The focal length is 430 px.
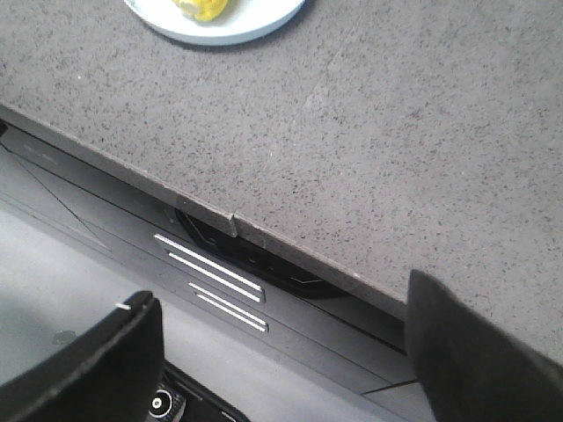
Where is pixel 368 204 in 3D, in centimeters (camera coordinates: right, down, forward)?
(6.5, 0.3, 31.6)

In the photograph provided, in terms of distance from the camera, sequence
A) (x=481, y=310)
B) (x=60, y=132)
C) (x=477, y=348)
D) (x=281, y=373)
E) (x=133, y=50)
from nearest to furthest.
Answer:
(x=477, y=348) < (x=481, y=310) < (x=60, y=132) < (x=133, y=50) < (x=281, y=373)

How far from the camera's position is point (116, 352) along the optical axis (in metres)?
0.09

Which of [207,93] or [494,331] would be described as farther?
[207,93]

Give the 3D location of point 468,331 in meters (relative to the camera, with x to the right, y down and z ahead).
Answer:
(0.038, 0.026, 0.087)

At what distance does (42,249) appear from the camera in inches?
48.77

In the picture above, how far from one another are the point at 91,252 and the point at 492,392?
4.263 ft

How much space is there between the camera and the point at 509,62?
374 millimetres

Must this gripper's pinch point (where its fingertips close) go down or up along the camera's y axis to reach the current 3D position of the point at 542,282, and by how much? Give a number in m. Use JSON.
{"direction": "down", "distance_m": 0.023}

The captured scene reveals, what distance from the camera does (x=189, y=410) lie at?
1.03 metres

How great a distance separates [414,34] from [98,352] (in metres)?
0.39

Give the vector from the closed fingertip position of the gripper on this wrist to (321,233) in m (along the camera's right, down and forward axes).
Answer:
(0.027, -0.009, 0.189)

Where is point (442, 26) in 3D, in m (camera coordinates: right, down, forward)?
(0.147, -0.156, 0.392)

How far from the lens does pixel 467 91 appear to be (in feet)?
1.18

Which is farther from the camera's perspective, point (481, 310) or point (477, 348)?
point (481, 310)

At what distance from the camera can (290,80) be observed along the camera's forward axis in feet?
1.20

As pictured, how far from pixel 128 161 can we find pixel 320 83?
6.58 inches

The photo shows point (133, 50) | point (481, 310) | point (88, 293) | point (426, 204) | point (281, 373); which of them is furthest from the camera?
point (88, 293)

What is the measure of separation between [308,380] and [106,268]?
624mm

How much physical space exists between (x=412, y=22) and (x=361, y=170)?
16.4 cm

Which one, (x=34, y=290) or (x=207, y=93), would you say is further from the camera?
(x=34, y=290)

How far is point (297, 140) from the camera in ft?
1.11

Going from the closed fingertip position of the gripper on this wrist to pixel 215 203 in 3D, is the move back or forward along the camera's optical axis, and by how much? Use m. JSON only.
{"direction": "forward", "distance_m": 0.199}

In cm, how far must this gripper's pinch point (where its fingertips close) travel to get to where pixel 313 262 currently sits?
19.3

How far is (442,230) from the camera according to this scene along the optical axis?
12.09 inches

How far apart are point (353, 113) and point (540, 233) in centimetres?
16.1

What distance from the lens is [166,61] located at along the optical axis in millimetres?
372
